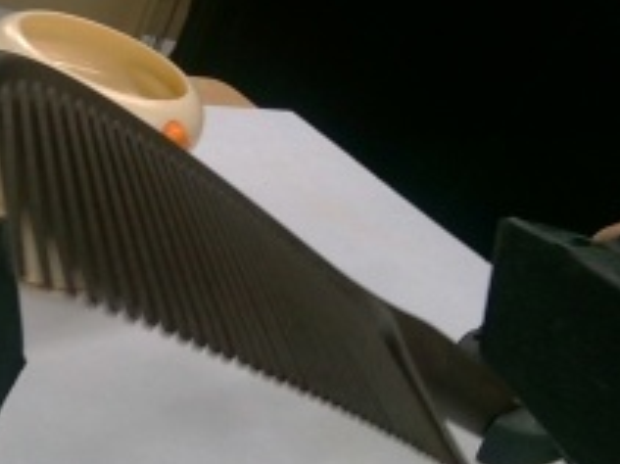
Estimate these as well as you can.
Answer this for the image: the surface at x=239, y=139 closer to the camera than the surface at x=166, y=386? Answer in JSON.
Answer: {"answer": false}
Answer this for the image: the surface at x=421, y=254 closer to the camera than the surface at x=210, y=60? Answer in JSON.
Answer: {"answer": true}
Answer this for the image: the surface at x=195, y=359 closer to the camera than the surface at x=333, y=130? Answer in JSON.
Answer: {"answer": true}
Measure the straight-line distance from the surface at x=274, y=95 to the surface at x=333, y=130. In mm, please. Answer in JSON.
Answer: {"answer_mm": 182}
